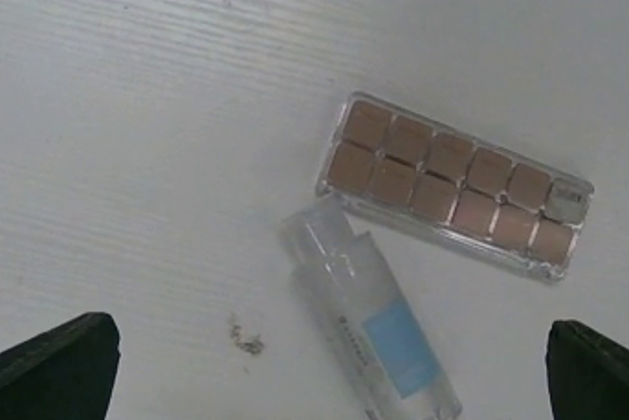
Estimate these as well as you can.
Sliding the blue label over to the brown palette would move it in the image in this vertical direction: up.
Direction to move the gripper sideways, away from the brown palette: left.
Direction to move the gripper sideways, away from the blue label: left.
